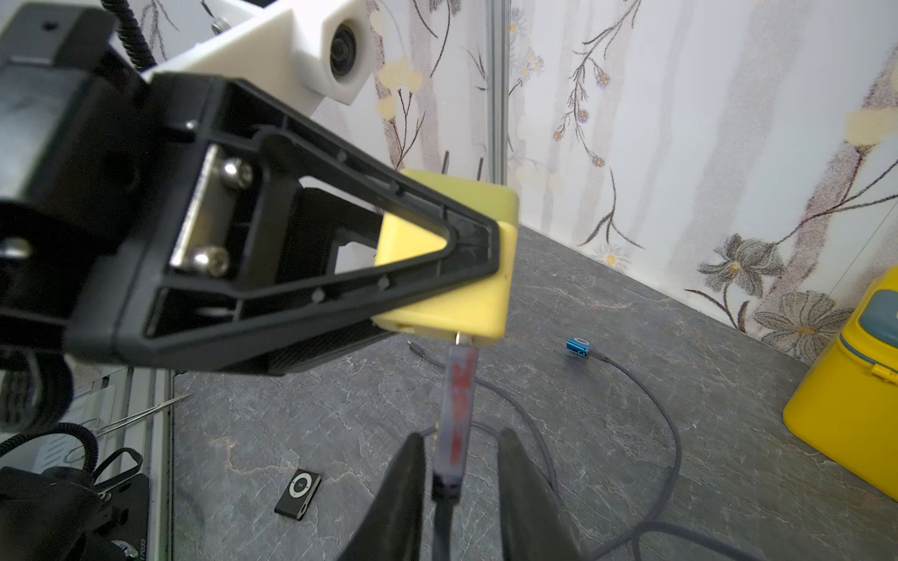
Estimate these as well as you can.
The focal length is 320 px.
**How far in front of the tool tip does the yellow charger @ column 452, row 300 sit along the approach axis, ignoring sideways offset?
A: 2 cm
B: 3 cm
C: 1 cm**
C

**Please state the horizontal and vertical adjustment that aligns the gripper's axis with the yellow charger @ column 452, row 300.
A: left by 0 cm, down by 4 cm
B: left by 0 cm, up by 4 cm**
B

